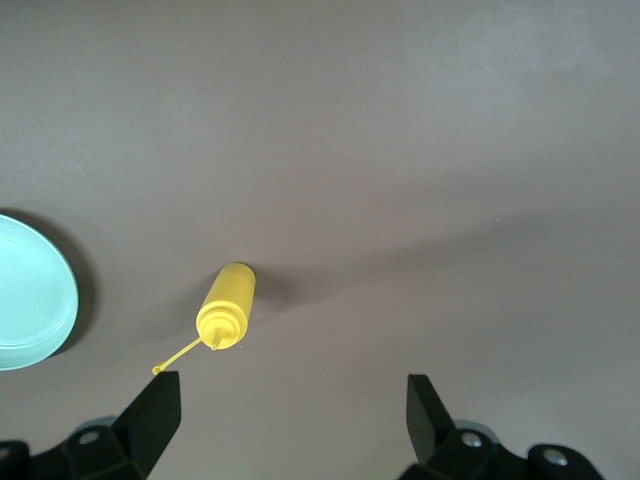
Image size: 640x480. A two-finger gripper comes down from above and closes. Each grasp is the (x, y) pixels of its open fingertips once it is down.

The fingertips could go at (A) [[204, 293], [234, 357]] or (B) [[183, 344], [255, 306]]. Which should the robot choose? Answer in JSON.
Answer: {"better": "A", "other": "slips"}

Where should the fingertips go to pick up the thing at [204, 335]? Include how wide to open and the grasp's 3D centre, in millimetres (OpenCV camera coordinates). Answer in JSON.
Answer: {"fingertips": [[202, 298], [231, 355]], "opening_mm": 63, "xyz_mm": [-99, 81, 363]}

